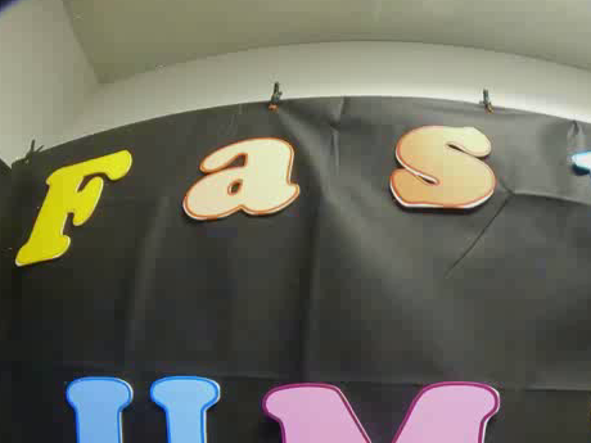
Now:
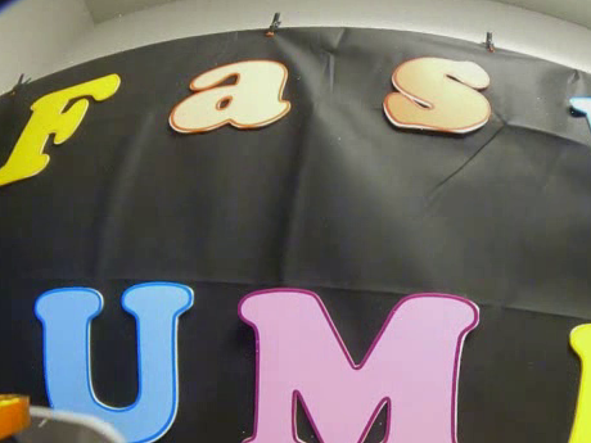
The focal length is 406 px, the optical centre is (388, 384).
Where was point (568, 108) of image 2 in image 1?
[571, 166]
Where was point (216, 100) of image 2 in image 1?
[227, 184]
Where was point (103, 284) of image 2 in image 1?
[131, 375]
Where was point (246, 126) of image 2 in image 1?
[258, 212]
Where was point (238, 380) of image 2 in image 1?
out of view
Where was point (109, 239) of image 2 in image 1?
[135, 328]
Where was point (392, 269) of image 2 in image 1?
[411, 358]
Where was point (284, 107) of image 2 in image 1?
[294, 190]
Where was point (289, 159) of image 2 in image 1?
[303, 246]
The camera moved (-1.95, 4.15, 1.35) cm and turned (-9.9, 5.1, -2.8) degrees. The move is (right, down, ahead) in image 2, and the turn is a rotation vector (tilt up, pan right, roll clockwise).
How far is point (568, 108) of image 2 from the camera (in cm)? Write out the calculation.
In image 1: (571, 166)
Lens distortion: too large to triangulate
Depth ≈ 55.9 cm
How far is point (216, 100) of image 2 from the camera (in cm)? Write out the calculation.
In image 1: (227, 184)
Lens distortion: too large to triangulate
Depth ≈ 50.2 cm
